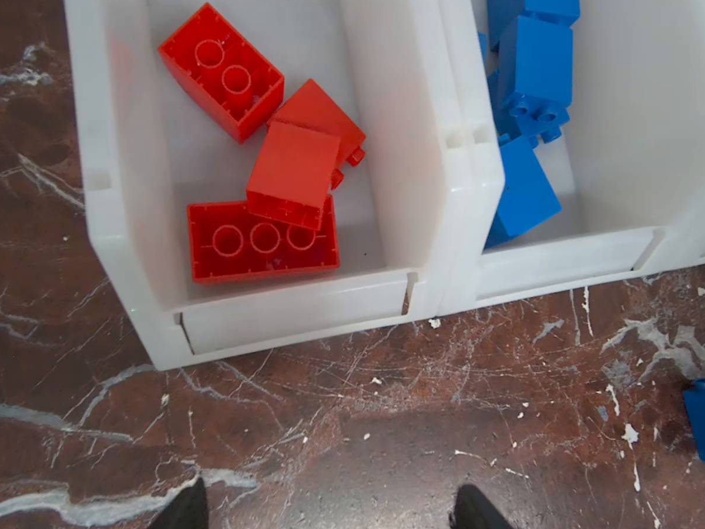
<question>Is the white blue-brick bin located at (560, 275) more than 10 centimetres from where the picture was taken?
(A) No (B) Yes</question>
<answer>B</answer>
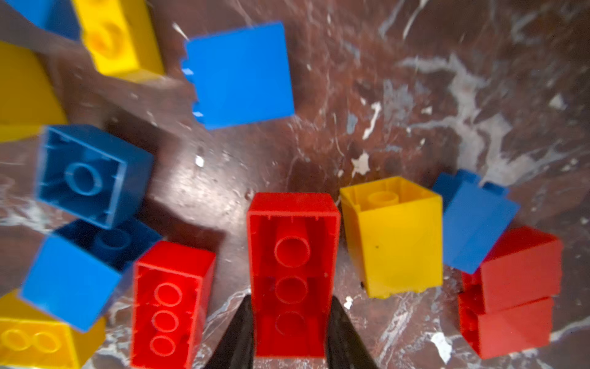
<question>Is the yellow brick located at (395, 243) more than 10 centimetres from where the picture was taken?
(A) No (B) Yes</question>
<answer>A</answer>
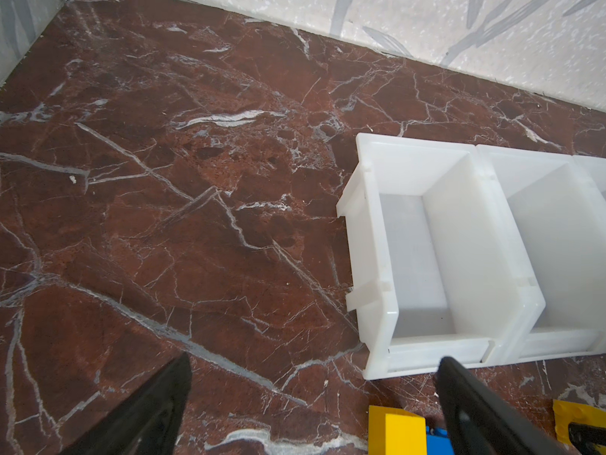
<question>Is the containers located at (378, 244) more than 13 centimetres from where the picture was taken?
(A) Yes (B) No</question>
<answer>A</answer>
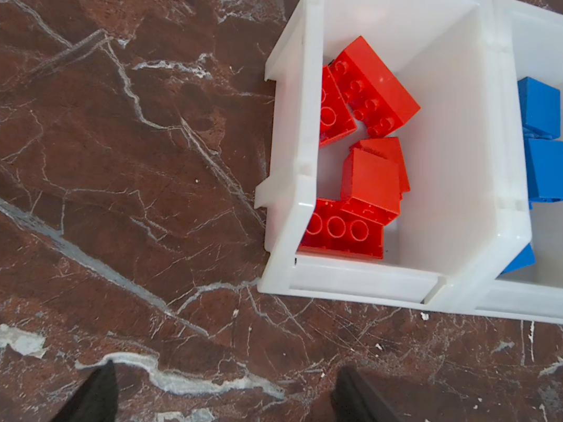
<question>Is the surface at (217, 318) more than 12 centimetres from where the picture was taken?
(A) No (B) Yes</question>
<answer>B</answer>
